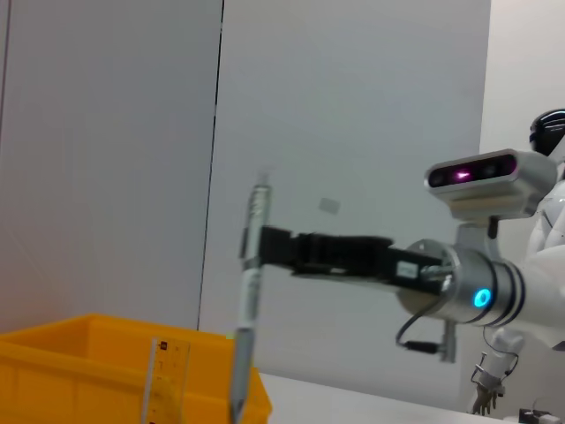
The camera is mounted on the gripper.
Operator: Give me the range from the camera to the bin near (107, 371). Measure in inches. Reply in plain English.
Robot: Roughly 16.3in from the viewpoint.
